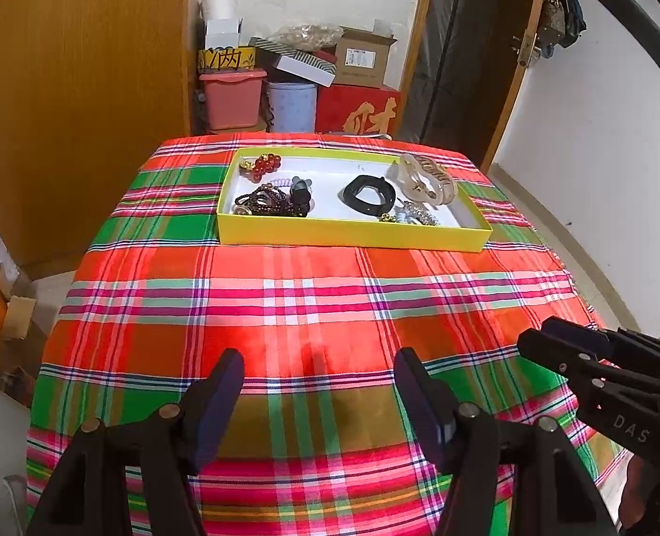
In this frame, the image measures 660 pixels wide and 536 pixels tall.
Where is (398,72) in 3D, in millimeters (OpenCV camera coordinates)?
(343, -966, 1165)

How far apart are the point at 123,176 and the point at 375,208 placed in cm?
72.8

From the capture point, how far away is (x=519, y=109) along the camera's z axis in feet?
4.888

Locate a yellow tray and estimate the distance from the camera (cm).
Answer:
[353, 233], 26.1 cm

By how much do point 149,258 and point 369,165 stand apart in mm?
292

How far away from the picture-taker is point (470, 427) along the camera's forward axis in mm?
67

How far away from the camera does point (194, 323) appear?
0.633ft

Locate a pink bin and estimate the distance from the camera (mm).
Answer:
[232,97], 797 mm

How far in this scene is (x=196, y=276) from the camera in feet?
0.728

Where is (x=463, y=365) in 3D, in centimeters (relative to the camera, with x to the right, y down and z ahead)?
(10.3, 7.4, 19.8)

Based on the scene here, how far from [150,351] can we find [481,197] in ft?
1.530

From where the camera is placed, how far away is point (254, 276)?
232 mm

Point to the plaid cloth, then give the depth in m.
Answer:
(305, 305), 0.220 m

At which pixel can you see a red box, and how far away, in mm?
[360, 109], 1121 mm

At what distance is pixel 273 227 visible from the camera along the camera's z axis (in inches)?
9.59

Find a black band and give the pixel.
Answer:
[369,194]

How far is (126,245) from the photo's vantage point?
0.233m

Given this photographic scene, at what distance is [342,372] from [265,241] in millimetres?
134

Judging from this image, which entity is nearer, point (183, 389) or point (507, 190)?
point (183, 389)

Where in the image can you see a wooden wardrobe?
(69, 102)

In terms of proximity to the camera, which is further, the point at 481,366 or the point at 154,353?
the point at 481,366

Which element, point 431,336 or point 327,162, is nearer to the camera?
point 431,336

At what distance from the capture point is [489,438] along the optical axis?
0.200 feet
